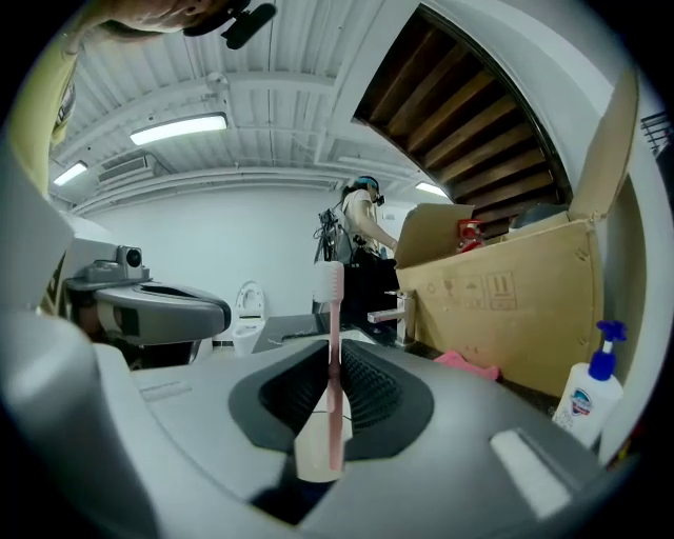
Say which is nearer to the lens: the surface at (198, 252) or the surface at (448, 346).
The surface at (448, 346) is nearer.
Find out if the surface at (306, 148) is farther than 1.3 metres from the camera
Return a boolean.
True
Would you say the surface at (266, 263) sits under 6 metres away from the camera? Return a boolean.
True
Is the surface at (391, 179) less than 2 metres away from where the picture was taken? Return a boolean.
False
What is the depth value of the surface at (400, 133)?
The surface at (400, 133) sits about 1.41 metres away.
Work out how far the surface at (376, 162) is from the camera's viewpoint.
2.08 metres.
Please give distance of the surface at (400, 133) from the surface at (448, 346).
Straight line: 2.05 metres.
